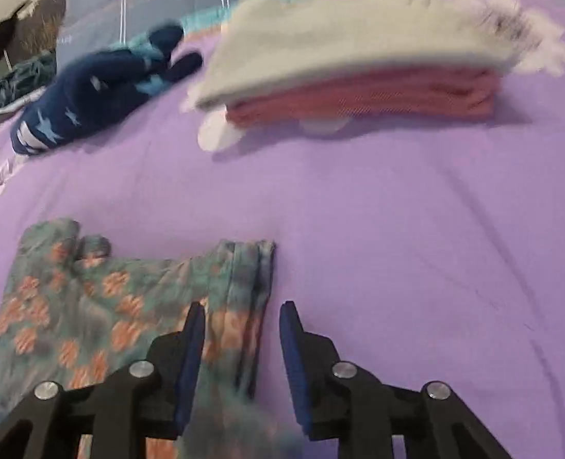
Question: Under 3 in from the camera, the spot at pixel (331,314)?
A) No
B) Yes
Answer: A

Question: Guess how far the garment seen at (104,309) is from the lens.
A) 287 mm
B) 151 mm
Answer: B

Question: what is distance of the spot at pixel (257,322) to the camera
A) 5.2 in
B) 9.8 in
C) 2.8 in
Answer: A

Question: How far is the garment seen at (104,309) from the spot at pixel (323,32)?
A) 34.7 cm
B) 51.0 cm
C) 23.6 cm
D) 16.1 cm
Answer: C

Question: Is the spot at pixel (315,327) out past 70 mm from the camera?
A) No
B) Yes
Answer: B

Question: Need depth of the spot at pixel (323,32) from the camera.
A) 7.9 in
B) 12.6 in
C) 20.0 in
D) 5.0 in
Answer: A

